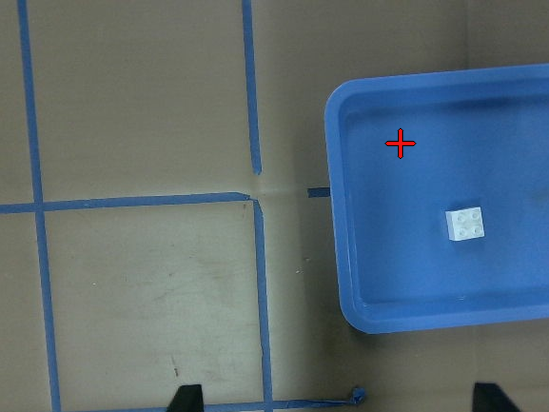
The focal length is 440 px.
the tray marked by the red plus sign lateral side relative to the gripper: right
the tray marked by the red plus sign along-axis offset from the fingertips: 34.3 centimetres
